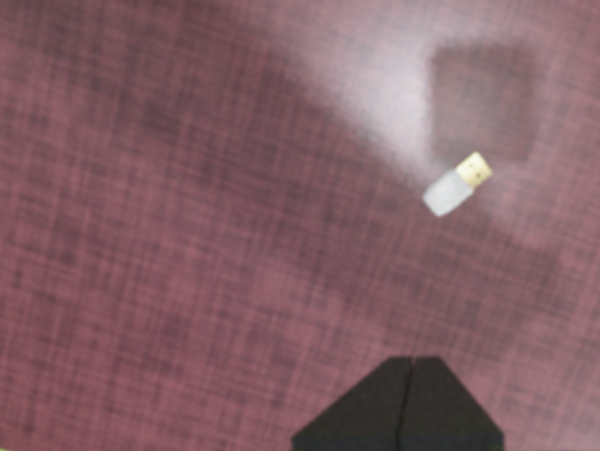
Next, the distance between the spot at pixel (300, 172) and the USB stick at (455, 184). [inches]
approximately 2.9 in
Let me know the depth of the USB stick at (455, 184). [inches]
approximately 10.1 in
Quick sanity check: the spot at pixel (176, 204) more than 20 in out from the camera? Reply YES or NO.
NO
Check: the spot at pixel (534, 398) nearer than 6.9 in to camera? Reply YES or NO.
NO
